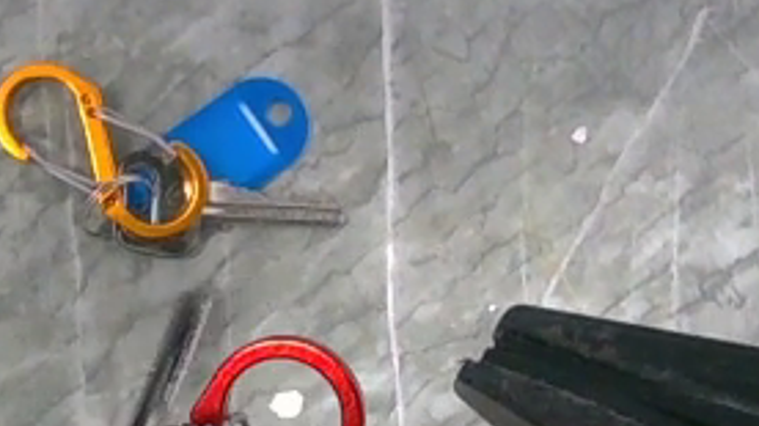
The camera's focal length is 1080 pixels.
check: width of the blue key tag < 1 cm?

No

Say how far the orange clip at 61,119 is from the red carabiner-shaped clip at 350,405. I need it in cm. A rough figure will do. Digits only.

12

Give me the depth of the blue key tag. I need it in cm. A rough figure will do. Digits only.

25

